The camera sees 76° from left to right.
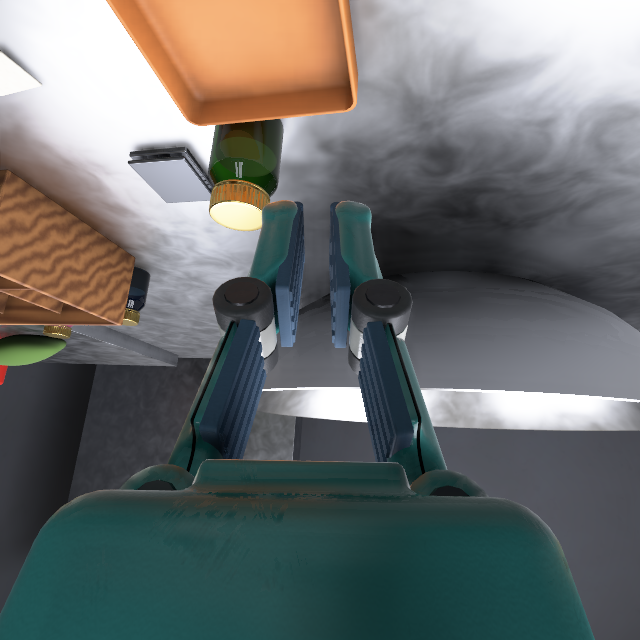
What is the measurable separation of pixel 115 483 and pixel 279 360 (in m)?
1.925

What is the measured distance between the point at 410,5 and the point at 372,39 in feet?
0.100

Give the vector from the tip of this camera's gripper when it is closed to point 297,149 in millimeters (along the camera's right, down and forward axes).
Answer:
(-19, -135, 241)

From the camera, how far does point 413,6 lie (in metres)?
0.247

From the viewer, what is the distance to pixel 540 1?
0.788 feet

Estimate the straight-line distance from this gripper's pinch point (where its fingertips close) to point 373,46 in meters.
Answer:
0.216

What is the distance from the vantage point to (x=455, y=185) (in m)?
0.414

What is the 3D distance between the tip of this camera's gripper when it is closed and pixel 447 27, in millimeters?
220

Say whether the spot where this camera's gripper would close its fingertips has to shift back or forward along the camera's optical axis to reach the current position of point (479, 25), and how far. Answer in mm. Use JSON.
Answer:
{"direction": "forward", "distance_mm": 121}

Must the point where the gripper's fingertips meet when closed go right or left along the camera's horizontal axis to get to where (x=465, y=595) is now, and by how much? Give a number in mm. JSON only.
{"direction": "right", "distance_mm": 18}

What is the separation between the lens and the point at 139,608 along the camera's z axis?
4.6 centimetres

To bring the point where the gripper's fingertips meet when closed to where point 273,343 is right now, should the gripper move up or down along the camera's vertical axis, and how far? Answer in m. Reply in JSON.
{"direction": "down", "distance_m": 0.027}

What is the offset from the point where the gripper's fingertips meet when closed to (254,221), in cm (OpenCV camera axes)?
(-5.1, -5.8, 19.2)

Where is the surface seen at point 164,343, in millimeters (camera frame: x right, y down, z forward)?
(-478, 72, 1265)

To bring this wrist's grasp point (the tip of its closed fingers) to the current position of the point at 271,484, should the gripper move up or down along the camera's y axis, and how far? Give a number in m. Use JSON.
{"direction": "down", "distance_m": 0.045}

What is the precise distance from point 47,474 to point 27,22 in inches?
115.66

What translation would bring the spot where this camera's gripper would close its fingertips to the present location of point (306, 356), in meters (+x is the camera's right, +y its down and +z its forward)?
(-0.015, 0.064, 0.354)

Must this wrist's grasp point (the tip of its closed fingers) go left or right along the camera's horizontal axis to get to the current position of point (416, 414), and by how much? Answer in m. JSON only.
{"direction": "right", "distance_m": 0.020}

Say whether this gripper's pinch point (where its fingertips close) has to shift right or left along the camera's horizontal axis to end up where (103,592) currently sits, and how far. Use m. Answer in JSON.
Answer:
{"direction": "left", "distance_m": 0.024}

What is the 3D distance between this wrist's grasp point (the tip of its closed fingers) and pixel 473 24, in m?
0.225
